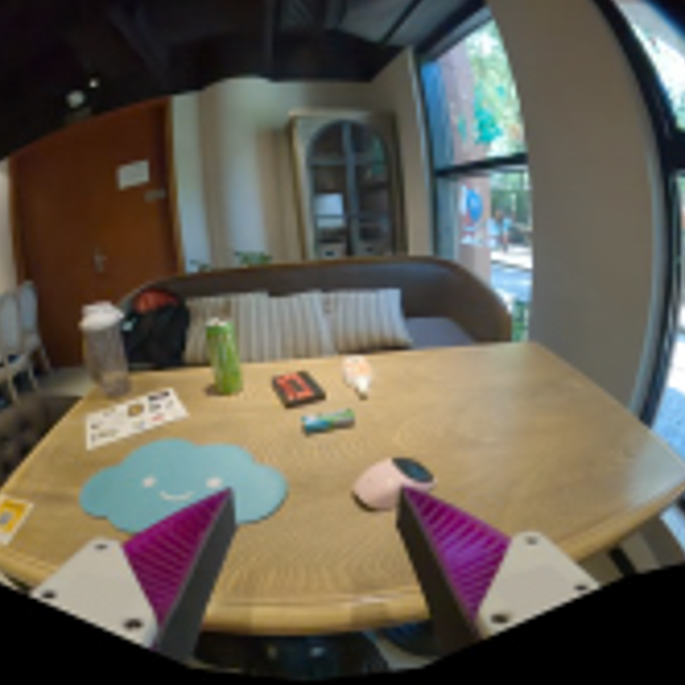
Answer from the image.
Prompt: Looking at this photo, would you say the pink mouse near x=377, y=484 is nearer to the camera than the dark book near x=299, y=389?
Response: yes

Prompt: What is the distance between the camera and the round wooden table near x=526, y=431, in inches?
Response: Somewhere near 20.7 inches.

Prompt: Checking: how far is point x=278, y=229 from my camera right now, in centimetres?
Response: It's roughly 296.5 centimetres from the lens.

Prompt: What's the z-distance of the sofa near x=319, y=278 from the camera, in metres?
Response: 1.723 metres.

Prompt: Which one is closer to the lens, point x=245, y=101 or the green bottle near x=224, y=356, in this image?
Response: It looks like the green bottle near x=224, y=356 is nearer.

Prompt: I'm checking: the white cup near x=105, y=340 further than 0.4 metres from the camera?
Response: yes

